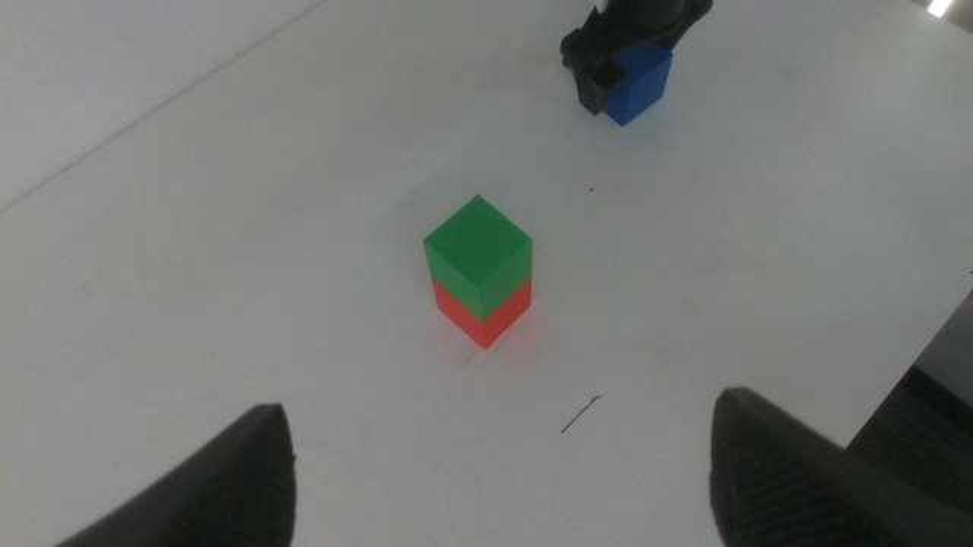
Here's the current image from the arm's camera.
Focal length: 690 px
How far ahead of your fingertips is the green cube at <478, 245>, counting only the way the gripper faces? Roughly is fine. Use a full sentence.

The green cube at <478, 245> lies ahead of the gripper tips, along the gripper axis, by 30 centimeters.

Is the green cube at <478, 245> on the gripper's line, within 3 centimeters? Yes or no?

no

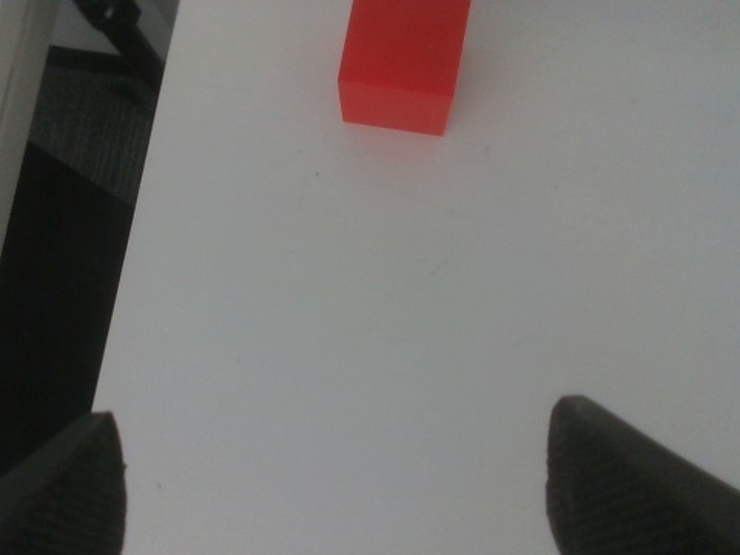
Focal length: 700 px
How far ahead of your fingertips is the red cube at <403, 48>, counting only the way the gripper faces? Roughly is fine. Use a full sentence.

The red cube at <403, 48> lies ahead of the gripper tips, along the gripper axis, by 21 centimeters.

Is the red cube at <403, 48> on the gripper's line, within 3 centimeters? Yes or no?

no

